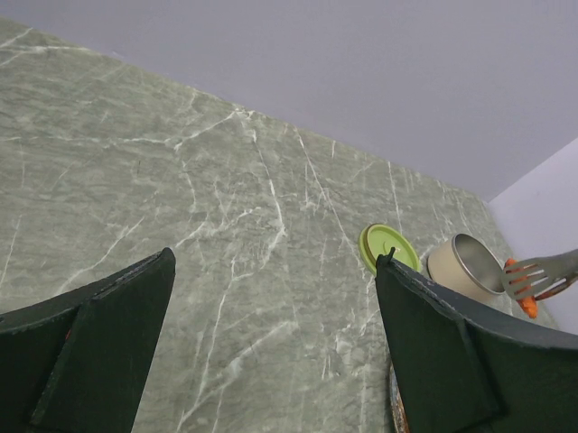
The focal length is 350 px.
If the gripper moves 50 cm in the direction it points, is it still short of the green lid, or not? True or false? false
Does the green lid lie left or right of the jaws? right
